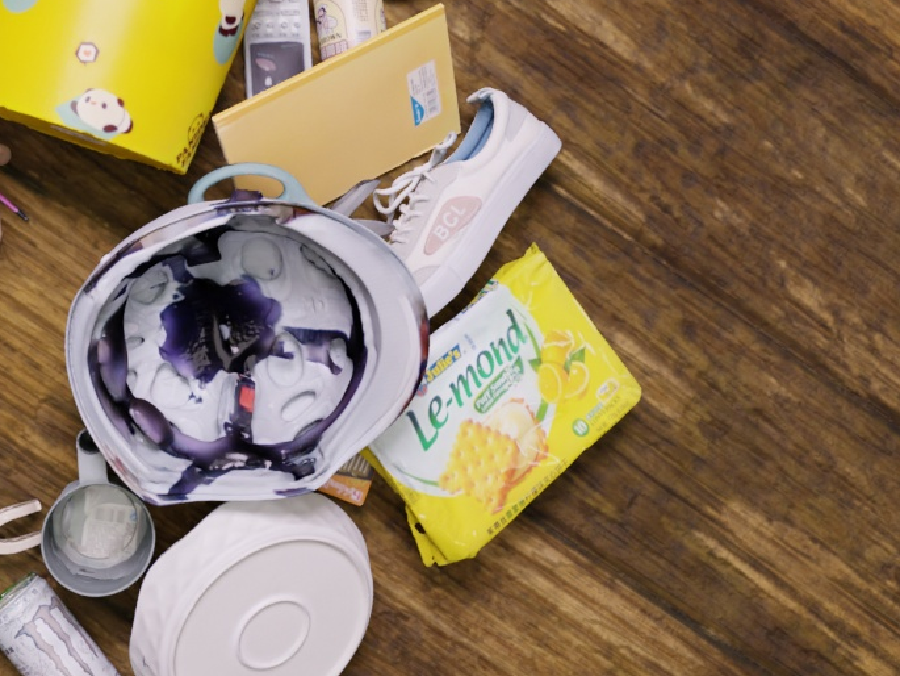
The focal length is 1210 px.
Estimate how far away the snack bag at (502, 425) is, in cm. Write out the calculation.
Edge pixels: (397, 495), (589, 317)
Actual size ≈ 21.6 cm
Size in the image = sqrt((589 - 397)^2 + (495 - 317)^2) = 262 px
Depth = focal length * actual size / size in the image = 1210 * 21.6 / 262 = 99.8 cm
